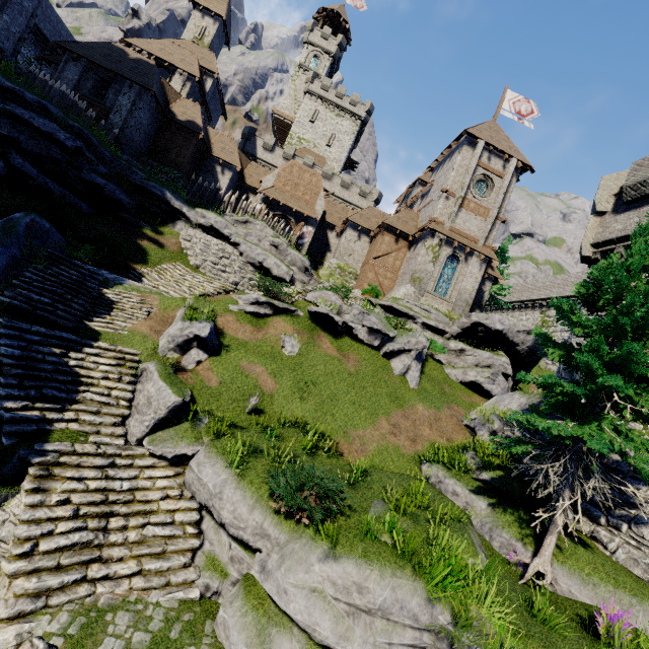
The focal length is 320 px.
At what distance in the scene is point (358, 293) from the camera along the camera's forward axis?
2905 centimetres

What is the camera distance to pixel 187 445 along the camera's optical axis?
9.66 m

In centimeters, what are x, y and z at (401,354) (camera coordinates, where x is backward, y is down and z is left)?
(-1878, 173, -443)

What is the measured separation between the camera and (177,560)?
788 cm

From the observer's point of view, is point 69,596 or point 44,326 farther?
point 44,326

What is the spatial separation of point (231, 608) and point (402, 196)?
4149cm

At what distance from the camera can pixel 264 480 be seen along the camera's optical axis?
28.4ft

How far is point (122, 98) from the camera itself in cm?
2361

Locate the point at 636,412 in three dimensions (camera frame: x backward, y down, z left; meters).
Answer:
(-8.44, 2.28, -8.11)

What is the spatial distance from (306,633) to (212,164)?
33.7 metres

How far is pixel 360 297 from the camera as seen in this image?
90.4 feet

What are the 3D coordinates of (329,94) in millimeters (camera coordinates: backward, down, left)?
(-52125, -36895, -733)

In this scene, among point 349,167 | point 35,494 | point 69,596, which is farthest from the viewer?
point 349,167

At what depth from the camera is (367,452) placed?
43.1ft

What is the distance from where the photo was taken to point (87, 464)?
8.51 m

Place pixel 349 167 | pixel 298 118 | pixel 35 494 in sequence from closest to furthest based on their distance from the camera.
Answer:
pixel 35 494 < pixel 298 118 < pixel 349 167

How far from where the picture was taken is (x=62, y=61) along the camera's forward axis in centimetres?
2320

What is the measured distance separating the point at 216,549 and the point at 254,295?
11.0m

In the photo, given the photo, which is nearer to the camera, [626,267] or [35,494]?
[35,494]

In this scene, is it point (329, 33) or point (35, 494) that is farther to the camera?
point (329, 33)

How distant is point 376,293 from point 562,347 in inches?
739

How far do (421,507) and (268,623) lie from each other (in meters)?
4.79

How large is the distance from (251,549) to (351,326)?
11.9m
